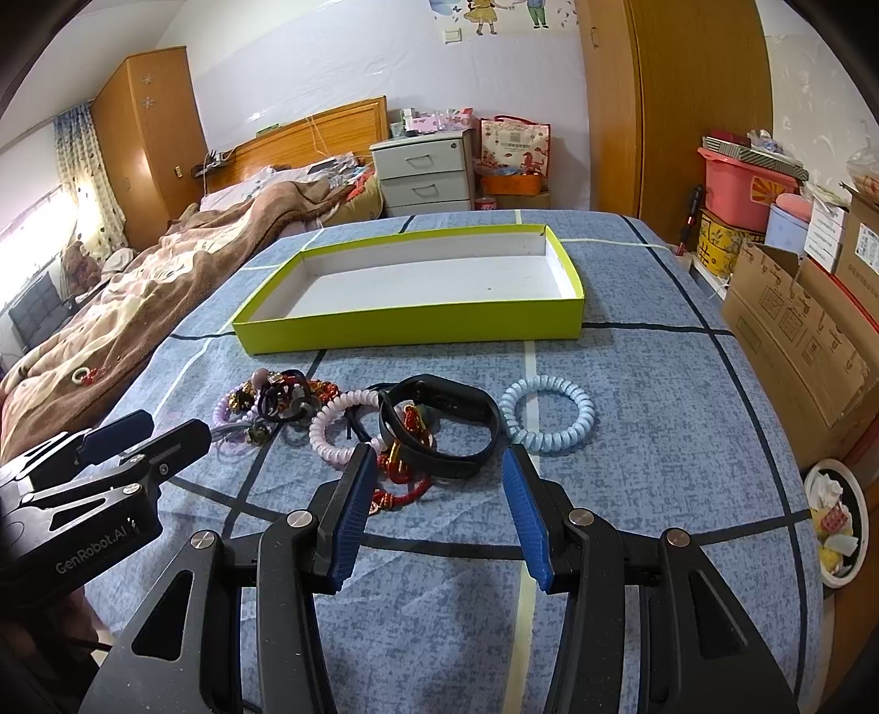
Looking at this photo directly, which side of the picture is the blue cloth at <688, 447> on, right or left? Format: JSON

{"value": "right"}

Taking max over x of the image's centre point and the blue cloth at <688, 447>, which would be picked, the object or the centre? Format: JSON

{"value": "the object"}

